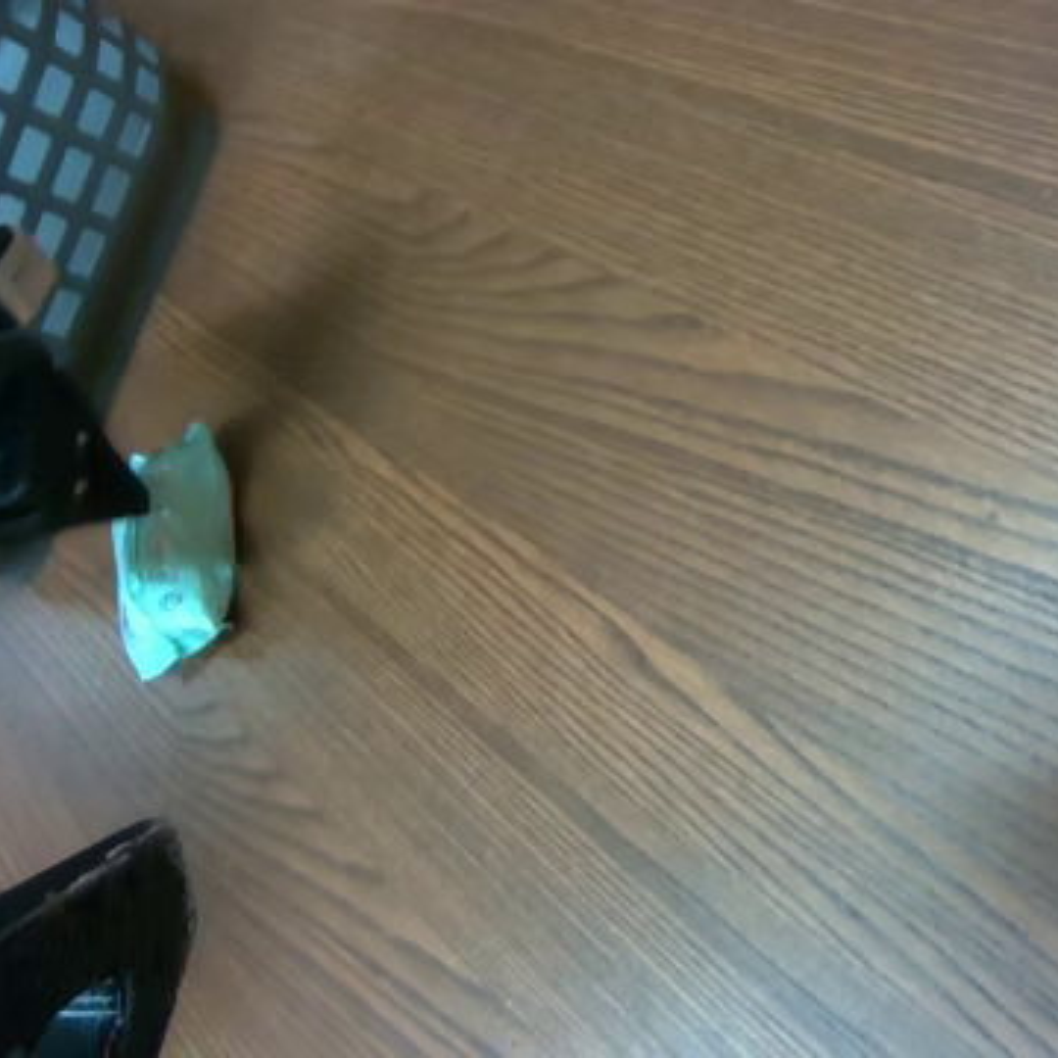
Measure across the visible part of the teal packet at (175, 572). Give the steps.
Physical size: about 10.6 cm
Opposite edges: (166, 450), (182, 658)
Size in pixels = sqrt((182 - 166)^2 + (658 - 450)^2) = 209 px
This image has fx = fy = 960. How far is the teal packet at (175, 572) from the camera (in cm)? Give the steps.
Distance from the camera = focal length * physical size / size in pixels = 960 * 10.6 / 209 = 48.7 cm
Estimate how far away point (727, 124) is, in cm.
40.0
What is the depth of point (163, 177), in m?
0.54
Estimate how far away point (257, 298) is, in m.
0.53
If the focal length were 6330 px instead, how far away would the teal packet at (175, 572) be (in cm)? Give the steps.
Distance from the camera = focal length * physical size / size in pixels = 6330 * 10.6 / 209 = 321.0 cm
